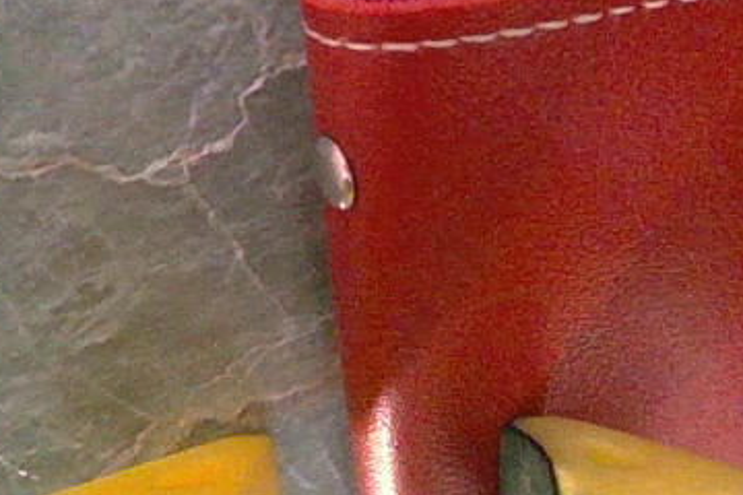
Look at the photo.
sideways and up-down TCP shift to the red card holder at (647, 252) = right 2.4 centimeters, up 2.8 centimeters
